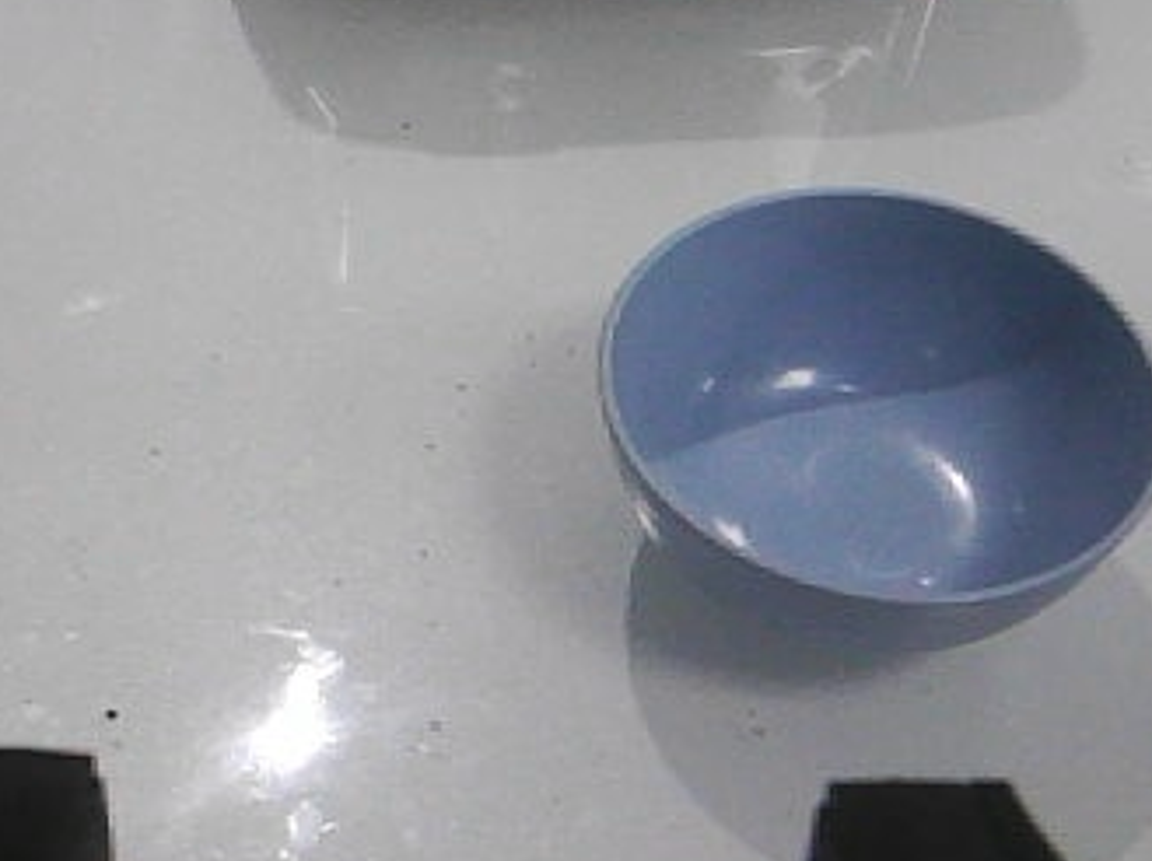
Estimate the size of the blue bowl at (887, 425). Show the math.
Real size ≈ 13.2 cm
Edges: (607, 331), (1149, 500)
Size in the image = √((1149 - 607)² + (500 - 331)²) = 568 px
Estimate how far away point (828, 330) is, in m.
0.468
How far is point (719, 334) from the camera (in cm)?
46.0
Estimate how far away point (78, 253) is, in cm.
51.6
